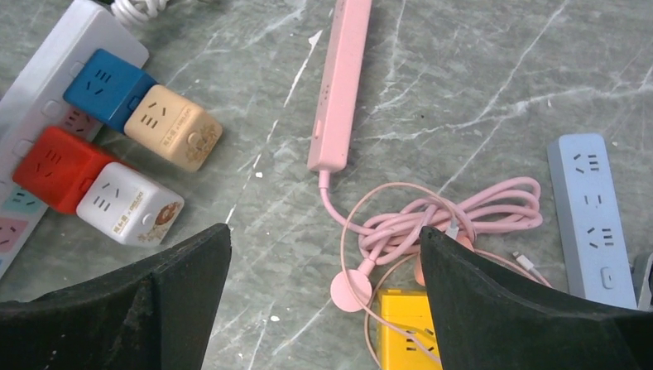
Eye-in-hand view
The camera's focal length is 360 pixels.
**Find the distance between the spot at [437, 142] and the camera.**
In this image, the depth of the spot at [437, 142] is roughly 0.370m.

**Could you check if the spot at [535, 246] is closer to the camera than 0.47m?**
yes

